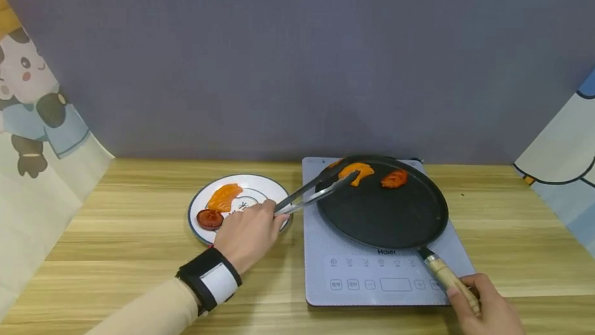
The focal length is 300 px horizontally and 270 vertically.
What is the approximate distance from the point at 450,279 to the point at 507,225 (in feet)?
0.927

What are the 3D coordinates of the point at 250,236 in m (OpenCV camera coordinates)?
(-0.065, 0.106, 0.422)

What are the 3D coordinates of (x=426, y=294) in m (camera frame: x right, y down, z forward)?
(0.197, 0.216, 0.460)

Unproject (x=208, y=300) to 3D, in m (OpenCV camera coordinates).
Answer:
(-0.106, 0.177, 0.371)

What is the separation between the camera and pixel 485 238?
585 mm

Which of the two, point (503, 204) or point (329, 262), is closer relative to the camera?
point (329, 262)

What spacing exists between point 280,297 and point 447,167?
0.536 meters

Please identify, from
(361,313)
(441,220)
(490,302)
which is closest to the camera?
(490,302)

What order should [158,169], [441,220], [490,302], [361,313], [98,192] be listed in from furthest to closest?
1. [158,169]
2. [98,192]
3. [441,220]
4. [361,313]
5. [490,302]

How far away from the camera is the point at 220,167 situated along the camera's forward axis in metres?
0.703

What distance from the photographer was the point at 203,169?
0.701 m

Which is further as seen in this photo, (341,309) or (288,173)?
(288,173)

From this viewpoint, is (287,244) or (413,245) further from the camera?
(287,244)

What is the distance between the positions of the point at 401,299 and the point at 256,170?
0.409 meters

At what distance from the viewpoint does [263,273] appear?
0.521m

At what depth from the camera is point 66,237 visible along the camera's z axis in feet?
1.803

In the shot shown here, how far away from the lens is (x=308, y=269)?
47.9 centimetres

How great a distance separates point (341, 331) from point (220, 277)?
0.211 meters

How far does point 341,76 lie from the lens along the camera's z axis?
1.772 ft

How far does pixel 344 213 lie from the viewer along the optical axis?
1.829 feet

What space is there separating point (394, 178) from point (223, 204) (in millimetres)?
349

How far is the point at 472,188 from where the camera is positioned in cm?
70.4

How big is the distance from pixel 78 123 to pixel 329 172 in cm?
49.3
